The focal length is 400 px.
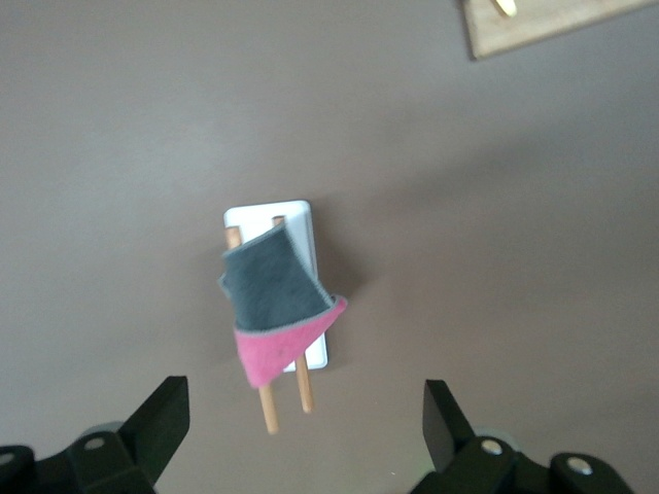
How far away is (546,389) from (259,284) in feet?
1.541

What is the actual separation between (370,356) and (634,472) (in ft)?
1.593

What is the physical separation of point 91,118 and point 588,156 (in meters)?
0.617

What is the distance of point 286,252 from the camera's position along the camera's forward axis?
0.411 metres

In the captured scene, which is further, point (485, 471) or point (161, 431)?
point (161, 431)

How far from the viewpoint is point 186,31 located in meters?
0.452

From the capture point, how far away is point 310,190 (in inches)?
19.89

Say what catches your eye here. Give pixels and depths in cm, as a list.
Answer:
- cloth (271, 298): 41.2 cm

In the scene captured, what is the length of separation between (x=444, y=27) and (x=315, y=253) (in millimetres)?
311

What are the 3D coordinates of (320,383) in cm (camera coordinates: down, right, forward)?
(19.2, -1.7, 58.0)

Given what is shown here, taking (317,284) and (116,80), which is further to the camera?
(116,80)

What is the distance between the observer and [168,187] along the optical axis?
49.9 centimetres

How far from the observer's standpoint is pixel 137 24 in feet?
1.471

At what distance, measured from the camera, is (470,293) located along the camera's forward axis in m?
0.549

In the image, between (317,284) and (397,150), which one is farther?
(397,150)

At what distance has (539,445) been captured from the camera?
622mm

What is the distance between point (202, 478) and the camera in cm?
62.0

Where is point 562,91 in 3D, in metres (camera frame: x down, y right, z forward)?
(-0.195, 0.280, 0.481)
